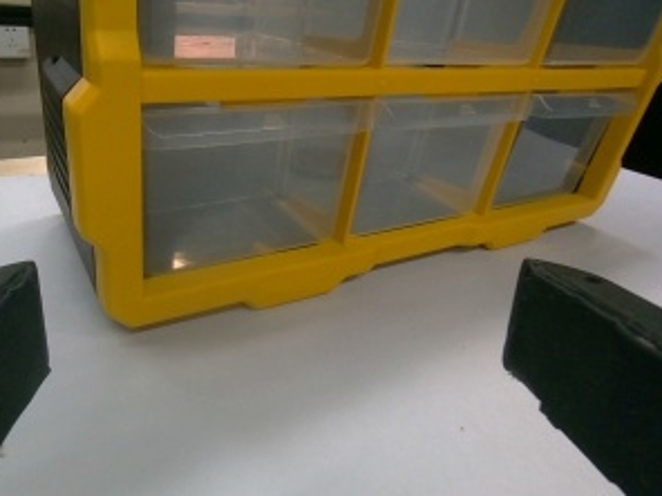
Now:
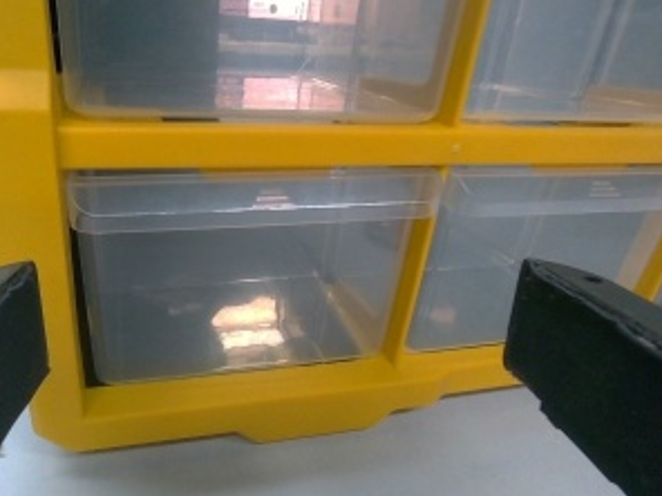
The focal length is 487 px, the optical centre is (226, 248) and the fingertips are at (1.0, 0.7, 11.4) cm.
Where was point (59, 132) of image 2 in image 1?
[142, 76]
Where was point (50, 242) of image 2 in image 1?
[132, 156]
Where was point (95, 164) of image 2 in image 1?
[163, 99]
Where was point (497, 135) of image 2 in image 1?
[407, 74]
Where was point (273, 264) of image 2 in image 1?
[245, 188]
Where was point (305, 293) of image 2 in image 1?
[267, 207]
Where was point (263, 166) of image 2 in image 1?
[266, 99]
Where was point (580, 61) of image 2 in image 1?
[443, 21]
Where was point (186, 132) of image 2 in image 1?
[219, 75]
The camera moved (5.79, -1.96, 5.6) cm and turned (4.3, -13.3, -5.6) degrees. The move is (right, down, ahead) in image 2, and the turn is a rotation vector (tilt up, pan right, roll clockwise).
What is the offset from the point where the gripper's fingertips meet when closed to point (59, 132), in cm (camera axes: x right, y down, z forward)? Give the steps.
Same point in image 1: (142, 76)
Lens distortion: small
Corrected for the turn = (142, 76) rotated by (-4.3, 13.3, 5.6) degrees = (271, 116)
Shift in x = 271 - 59 = 212 px
Pixels from centre = 271 - 226 = 45 px
Depth = (focal length * move right - pixels from centre * move ahead) / shift = (487 * 5.79 - 45 * 5.6) / 212 = (2819.73 - 252) / 212 = 2567.73 / 212 = 12.1 cm
Right of the camera = (x - centre x) * depth / focal length = (59 - 226) * 12.1 / 487 = -4.1 cm
Down from the camera = (y - centre y) * depth / focal length = (132 - 248) * 12.1 / 487 = -2.9 cm
Offset = (right, down, depth) - fingertips = (-4.1, -2.9, 12.1) - (1.0, 0.7, 11.4) = (-5.1, -3.6, 0.7) cm
If I closed now, would that point be between the fingertips? no
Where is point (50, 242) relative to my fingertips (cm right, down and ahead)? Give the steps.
Same point in image 1: (132, 156)
Lens distortion: small
Corrected for the turn = (132, 156) rotated by (-4.3, 13.3, 5.6) degrees = (254, 192)
Shift in x = 254 - 50 = 204 px
Pixels from centre = 254 - 226 = 28 px
Depth = (focal length * move right - pixels from centre * move ahead) / shift = (487 * 5.79 - 28 * 5.6) / 204 = (2819.73 - 156.8) / 204 = 2662.93 / 204 = 13.1 cm
Right of the camera = (x - centre x) * depth / focal length = (50 - 226) * 13.1 / 487 = -4.7 cm
Down from the camera = (y - centre y) * depth / focal length = (242 - 248) * 13.1 / 487 = -0.2 cm
Offset = (right, down, depth) - fingertips = (-4.7, -0.2, 13.1) - (1.0, 0.7, 11.4) = (-5.7, -0.9, 1.7) cm
If I closed now, would that point be between the fingertips? no
